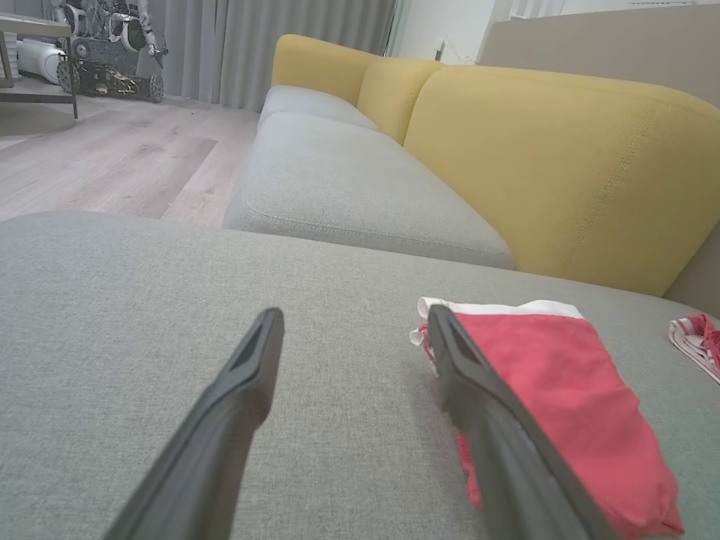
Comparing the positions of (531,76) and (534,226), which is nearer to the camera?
(534,226)

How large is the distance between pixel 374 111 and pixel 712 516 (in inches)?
85.53

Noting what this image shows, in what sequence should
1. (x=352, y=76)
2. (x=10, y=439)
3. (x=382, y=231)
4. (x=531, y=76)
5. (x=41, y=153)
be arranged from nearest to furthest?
(x=10, y=439)
(x=382, y=231)
(x=531, y=76)
(x=41, y=153)
(x=352, y=76)

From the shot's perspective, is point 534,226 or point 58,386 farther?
point 534,226

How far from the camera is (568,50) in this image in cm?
119.7

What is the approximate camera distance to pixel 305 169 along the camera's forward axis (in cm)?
77.0

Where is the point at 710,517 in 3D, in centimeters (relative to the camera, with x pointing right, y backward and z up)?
(23.8, -22.9, -16.7)

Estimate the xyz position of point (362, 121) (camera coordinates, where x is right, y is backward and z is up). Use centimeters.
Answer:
(1.3, -180.5, 72.1)

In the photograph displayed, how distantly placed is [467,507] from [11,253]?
41.3cm

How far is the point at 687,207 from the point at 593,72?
0.649 metres

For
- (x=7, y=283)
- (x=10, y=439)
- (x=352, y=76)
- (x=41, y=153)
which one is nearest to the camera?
(x=10, y=439)

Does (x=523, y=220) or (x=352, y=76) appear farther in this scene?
(x=352, y=76)

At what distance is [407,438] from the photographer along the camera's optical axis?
0.227m

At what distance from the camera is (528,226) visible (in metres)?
0.768

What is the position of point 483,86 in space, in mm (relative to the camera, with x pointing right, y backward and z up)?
(351, -1063, 522)

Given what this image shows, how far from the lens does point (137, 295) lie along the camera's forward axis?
28.6 cm

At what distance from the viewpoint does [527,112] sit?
84.4cm

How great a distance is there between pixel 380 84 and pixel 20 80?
99.17 inches

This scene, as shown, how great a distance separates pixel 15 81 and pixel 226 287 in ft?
10.888

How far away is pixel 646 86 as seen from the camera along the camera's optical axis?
65.2 cm

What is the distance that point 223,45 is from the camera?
316.7cm

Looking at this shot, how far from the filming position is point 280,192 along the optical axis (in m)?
0.656

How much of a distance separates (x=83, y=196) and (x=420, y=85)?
4.458 ft
